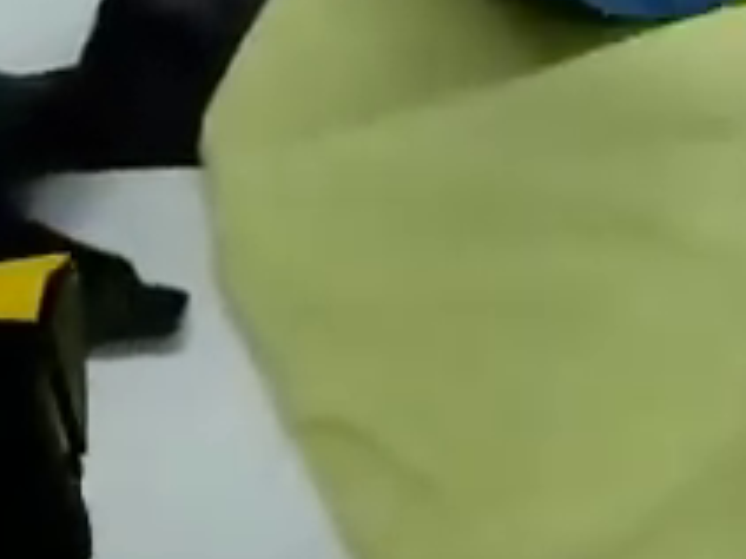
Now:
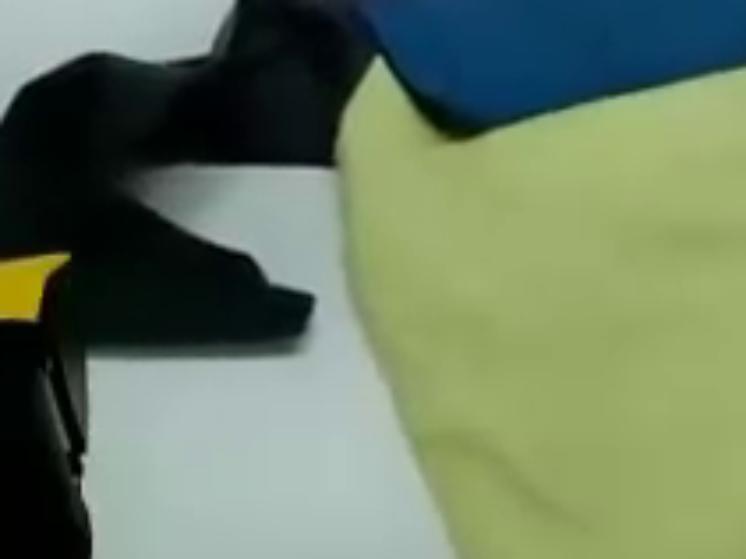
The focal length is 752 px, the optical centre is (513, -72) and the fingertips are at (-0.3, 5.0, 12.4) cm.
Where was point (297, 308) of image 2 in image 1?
[171, 305]
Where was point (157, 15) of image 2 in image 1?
[27, 28]
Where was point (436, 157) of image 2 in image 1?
[303, 151]
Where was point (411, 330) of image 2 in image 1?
[283, 322]
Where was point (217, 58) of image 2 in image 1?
[85, 66]
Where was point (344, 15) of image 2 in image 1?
[206, 16]
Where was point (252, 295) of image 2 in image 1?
[129, 295]
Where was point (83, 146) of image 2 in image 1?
out of view
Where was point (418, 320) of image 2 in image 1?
[290, 312]
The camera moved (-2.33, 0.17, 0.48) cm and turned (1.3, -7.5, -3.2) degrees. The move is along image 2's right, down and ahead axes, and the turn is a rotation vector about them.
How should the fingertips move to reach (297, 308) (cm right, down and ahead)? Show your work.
Same point in image 1: (171, 305)
Lens distortion: too large to triangulate
Depth ~ 22.4 cm
Right of the camera ~ -7.3 cm
Down from the camera ~ 12.9 cm
Offset = (right, down, depth) - fingertips = (-7.3, 12.9, 22.4) - (-0.3, 5.0, 12.4) = (-7.0, 7.9, 10.0) cm
Would the fingertips close on that exact spot? no
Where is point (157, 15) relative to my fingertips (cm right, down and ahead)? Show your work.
Same point in image 1: (27, 28)
Lens distortion: too large to triangulate
Depth ~ 33.4 cm
Right of the camera ~ -17.3 cm
Down from the camera ~ 4.2 cm
Offset = (right, down, depth) - fingertips = (-17.3, 4.2, 33.4) - (-0.3, 5.0, 12.4) = (-17.0, -0.8, 21.0) cm
Would the fingertips close on that exact spot? no
